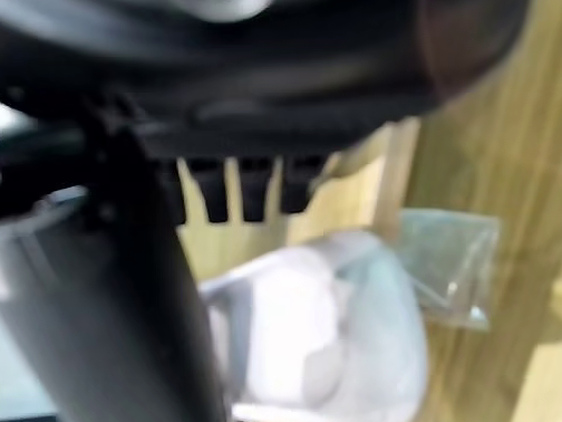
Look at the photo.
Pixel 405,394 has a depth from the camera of 0.120m.
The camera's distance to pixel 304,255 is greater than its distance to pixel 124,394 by 0.077m.
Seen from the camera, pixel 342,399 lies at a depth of 0.124m.
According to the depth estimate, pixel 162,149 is 0.069m from the camera.
